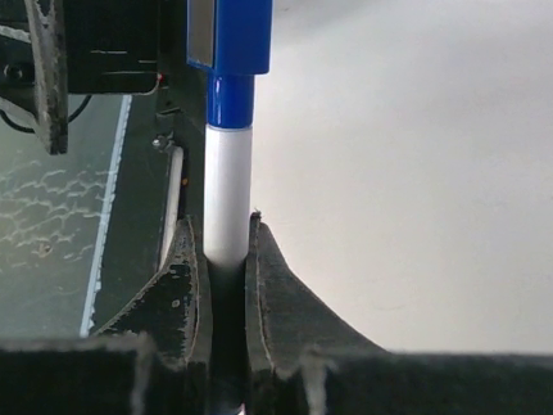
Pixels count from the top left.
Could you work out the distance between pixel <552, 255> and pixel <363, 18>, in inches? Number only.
10.8
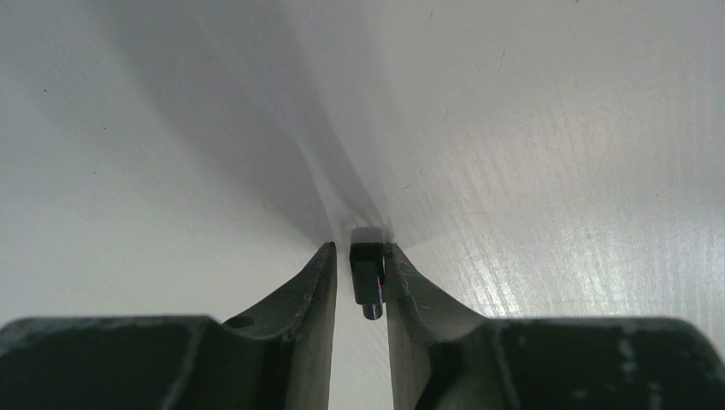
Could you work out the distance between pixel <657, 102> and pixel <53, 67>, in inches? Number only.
7.8
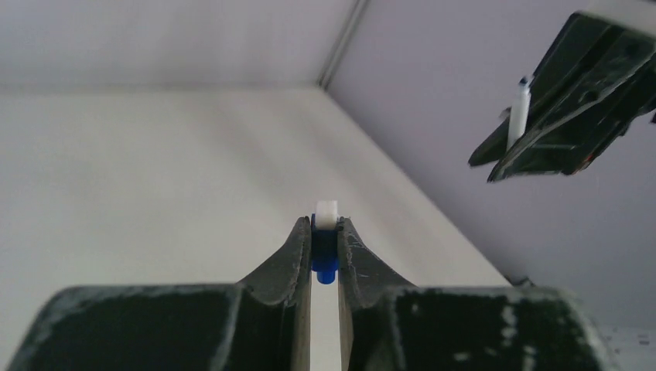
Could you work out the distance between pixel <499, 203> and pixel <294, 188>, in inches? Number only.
17.7
